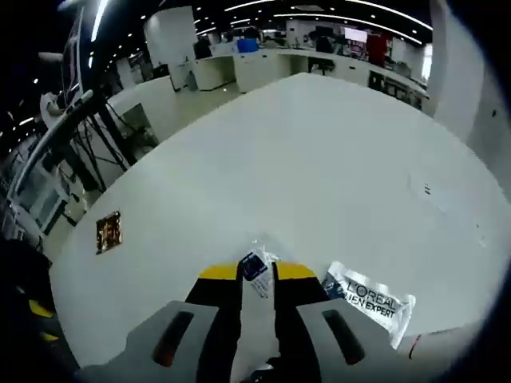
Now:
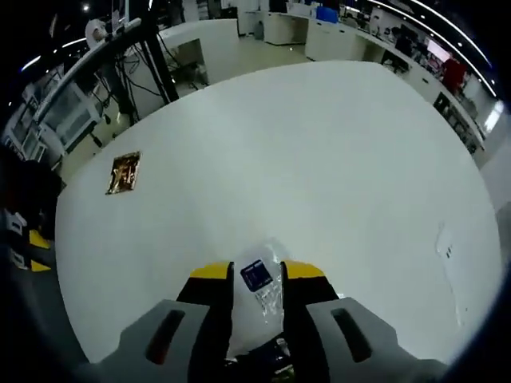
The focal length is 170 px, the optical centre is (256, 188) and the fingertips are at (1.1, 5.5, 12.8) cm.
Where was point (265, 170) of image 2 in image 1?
[235, 192]
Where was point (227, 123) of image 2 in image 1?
[190, 167]
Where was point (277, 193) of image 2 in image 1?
[251, 203]
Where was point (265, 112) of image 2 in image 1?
[218, 149]
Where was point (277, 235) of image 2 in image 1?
[265, 231]
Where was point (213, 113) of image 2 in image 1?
[175, 163]
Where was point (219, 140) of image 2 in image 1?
[187, 182]
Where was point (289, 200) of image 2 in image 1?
[263, 205]
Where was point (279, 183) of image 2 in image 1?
[250, 196]
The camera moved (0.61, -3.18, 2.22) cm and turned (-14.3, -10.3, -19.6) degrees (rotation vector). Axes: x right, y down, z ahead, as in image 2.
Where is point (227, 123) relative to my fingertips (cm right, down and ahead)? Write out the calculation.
Match in image 1: (190, 167)
Lens distortion: too large to triangulate
Estimated depth ~ 21.8 cm
Right of the camera ~ -4.0 cm
Down from the camera ~ -9.0 cm
Offset = (right, down, depth) - fingertips = (-4.0, -9.0, 21.8) - (1.1, 5.5, 12.8) = (-5.1, -14.5, 9.0) cm
Between the fingers? no
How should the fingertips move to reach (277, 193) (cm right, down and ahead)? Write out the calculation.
Match in image 1: (251, 203)
Lens distortion: small
With the camera's turn undone = (251, 203) rotated by (14.3, 10.3, 19.6) degrees = (284, 164)
Disparity in y = 164 - 193 = -29 px
Pixels from centre = 164 - 188 = -24 px
Depth = (focal length * move down - pixels from centre * move ahead) / disparity = (170 * (-3.18) - (-24) * 2.22) / (-29) = (-540.6 - (-53.28)) / (-29) = -487.32 / (-29) = 16.8 cm
Right of the camera = (x - centre x) * depth / focal length = (277 - 256) * 16.8 / 170 = 2.1 cm
Down from the camera = (y - centre y) * depth / focal length = (193 - 188) * 16.8 / 170 = 0.5 cm
Offset = (right, down, depth) - fingertips = (2.1, 0.5, 16.8) - (1.1, 5.5, 12.8) = (1.0, -5.0, 4.0) cm
Between the fingers? no
